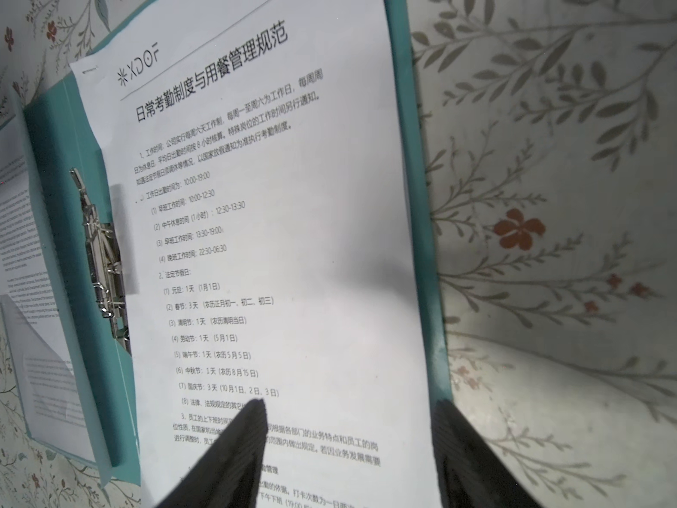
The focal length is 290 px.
[INFO] jaw tips to the teal folder at 65,147 forward along the approach axis: 18.0 cm
[INFO] lateral and vertical fingertip move to the metal clip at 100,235: left 17.7 cm, then up 0.3 cm
[INFO] the teal folder at 65,147 side relative to gripper (left/right): left
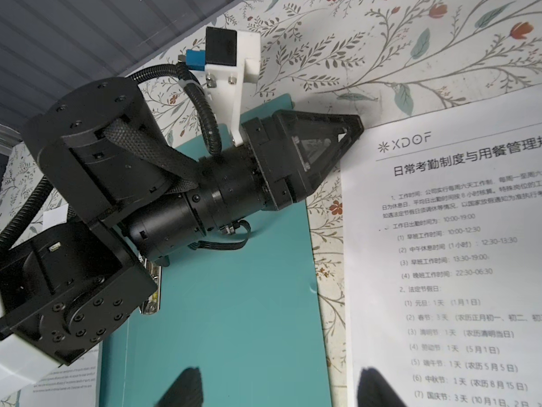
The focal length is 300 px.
[INFO] jaw tips to the teal folder forward along the approach axis: 16.0 cm
[INFO] the teal folder side relative to gripper (left/right): left
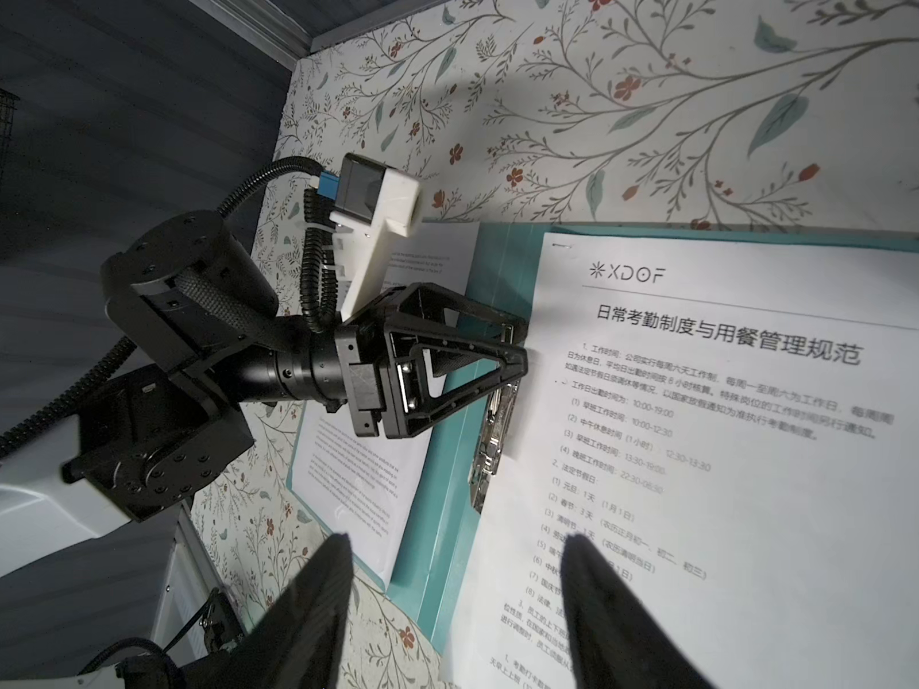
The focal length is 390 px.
[INFO] jaw tips to the teal folder forward along the approach axis: 14.9 cm
[INFO] the teal folder side relative to gripper (left/right): left
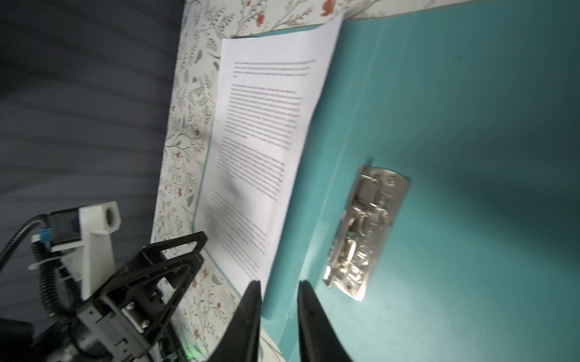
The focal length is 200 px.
[INFO] jaw tips to the metal clip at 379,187 forward along the approach axis: 7.1 cm
[INFO] the metal clip side relative to gripper (left/right): right
